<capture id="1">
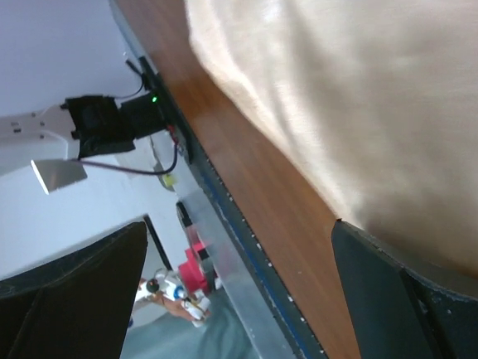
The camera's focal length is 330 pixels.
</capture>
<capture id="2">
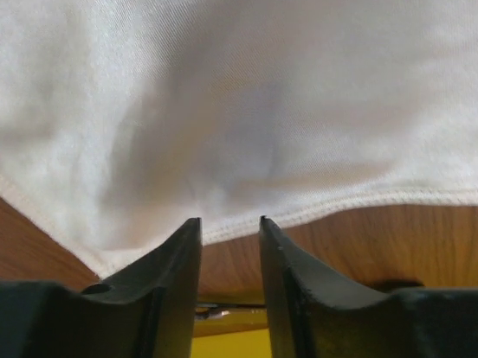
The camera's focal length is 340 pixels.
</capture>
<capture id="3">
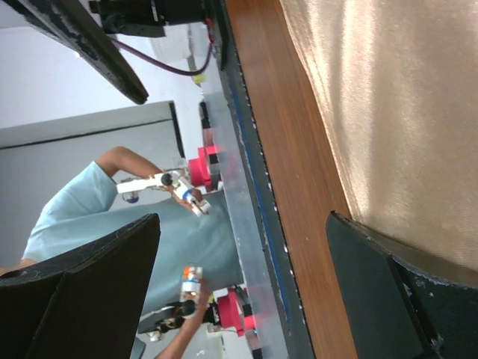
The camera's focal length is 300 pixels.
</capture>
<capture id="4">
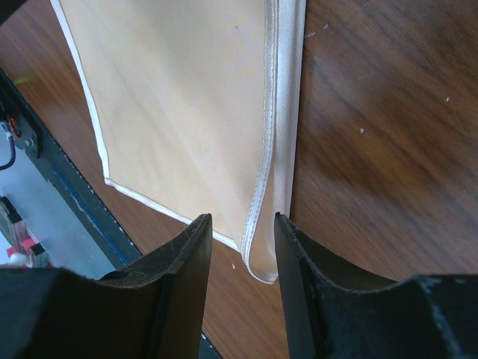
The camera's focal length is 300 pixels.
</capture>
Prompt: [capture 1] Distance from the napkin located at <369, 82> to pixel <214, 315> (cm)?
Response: 105.0 cm

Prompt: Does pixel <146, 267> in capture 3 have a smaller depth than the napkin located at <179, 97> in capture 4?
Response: yes

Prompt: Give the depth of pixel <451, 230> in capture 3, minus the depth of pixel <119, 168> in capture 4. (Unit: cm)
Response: -23.3 cm

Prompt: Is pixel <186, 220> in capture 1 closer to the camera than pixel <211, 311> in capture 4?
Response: no

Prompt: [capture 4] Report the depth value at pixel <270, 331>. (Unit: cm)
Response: 28.1 cm

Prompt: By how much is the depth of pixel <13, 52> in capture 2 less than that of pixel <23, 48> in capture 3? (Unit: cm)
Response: 225.1 cm

